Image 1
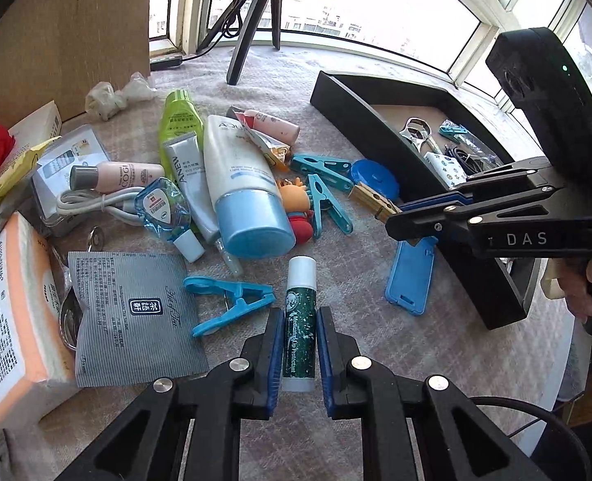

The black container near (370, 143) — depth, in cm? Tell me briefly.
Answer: Maybe 22.9 cm.
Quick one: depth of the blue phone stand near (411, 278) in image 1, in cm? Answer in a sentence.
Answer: That's 17.9 cm.
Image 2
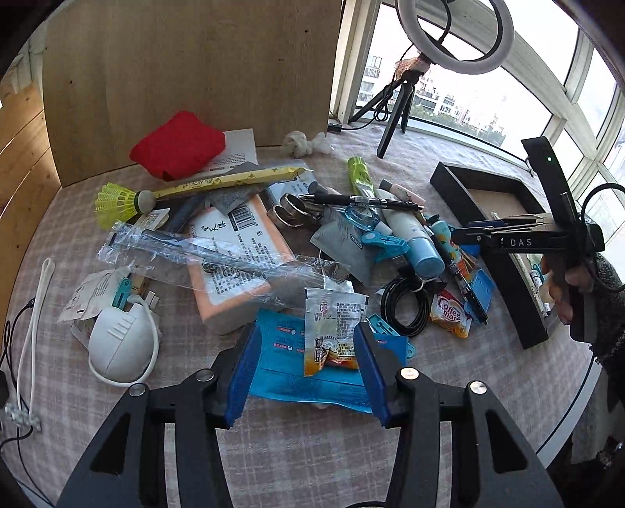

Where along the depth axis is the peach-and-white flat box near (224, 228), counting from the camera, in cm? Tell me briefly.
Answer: Estimated at 19.9 cm.
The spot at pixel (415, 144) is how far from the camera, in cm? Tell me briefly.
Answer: Around 45.7 cm.
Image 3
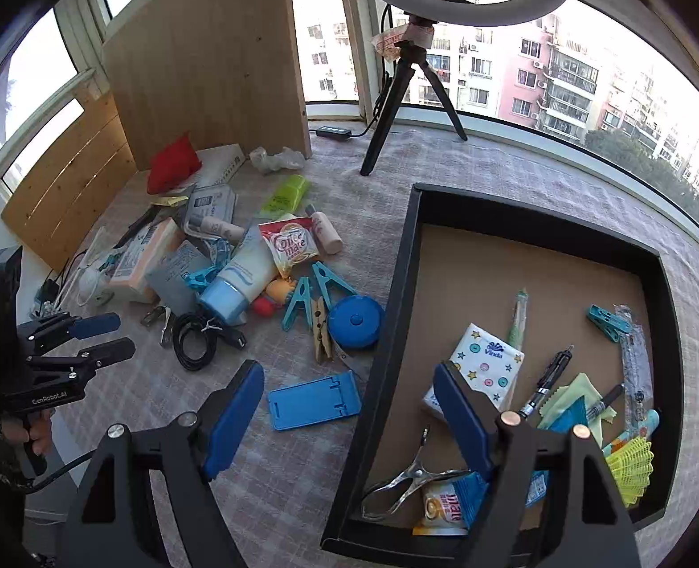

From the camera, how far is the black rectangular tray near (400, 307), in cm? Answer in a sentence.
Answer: The camera is 19.5 cm from the black rectangular tray near (400, 307).
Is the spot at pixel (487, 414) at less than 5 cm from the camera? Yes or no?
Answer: No.
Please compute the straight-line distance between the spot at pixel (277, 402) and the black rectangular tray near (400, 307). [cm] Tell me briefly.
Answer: approx 12.9 cm
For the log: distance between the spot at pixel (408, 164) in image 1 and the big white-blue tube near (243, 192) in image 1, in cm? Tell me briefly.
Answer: About 15.2 cm, straight-line.
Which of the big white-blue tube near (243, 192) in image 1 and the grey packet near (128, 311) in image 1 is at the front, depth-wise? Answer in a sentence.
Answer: The grey packet is closest.
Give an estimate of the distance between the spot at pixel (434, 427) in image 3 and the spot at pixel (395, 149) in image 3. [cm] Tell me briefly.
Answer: About 35.9 cm apart.
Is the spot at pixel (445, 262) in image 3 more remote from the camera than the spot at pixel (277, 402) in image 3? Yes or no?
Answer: Yes.
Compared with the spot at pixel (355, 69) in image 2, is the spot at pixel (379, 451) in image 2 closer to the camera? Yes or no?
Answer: Yes.
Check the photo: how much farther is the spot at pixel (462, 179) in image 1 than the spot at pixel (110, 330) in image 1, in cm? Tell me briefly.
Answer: About 14.3 cm further away.
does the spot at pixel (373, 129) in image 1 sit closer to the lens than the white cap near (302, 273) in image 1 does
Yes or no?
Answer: No.
